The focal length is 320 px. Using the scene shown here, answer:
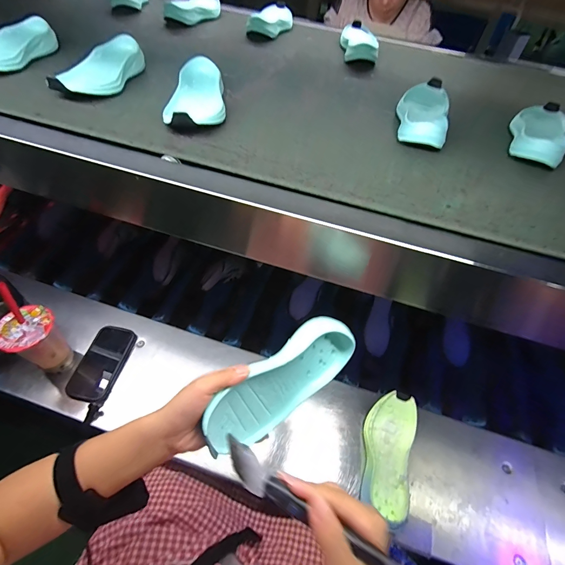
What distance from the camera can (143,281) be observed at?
0.846 meters

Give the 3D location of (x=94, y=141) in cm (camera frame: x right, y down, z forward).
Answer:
(-25.9, -19.5, 44.6)

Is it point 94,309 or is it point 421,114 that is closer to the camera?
point 421,114

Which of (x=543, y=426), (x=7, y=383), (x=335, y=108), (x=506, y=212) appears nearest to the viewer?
(x=506, y=212)

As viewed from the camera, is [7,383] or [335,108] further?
[7,383]

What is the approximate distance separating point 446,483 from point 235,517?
0.389 meters

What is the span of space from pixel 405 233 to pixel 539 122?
40.7 cm

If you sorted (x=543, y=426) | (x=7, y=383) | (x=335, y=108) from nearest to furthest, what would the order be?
1. (x=335, y=108)
2. (x=7, y=383)
3. (x=543, y=426)

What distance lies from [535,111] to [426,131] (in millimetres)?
271

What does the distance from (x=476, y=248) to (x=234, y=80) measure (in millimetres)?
511

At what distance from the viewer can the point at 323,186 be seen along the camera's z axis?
0.423 meters

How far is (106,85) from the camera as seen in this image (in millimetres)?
520

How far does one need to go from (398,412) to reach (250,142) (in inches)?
21.98

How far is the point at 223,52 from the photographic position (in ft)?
2.266

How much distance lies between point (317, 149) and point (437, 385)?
617 mm

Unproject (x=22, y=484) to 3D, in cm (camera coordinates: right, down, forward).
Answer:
(-25.1, 19.5, 31.1)

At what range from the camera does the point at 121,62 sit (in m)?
0.538

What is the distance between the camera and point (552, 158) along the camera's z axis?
48.8 cm

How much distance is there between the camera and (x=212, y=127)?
1.595ft

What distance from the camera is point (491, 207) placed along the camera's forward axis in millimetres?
424

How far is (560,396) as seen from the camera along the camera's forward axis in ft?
2.595

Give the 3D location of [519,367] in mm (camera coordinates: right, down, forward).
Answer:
(583, 208, 792)

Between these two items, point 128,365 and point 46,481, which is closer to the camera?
point 46,481
